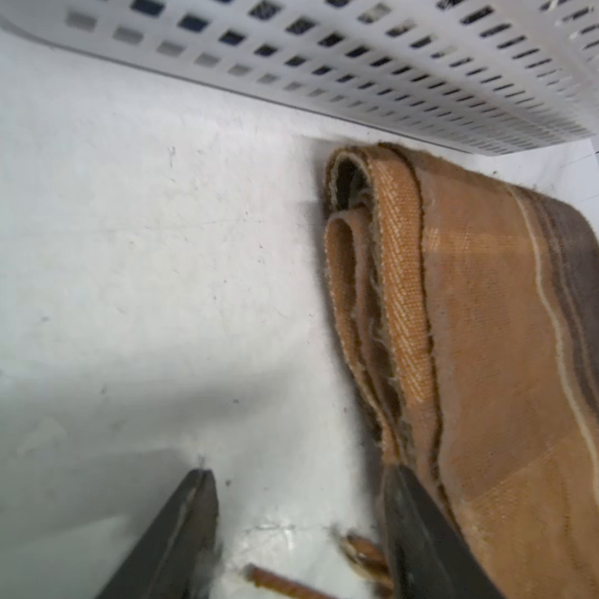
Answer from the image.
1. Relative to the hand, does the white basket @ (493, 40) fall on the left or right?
right
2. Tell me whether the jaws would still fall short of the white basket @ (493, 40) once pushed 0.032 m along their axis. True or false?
true
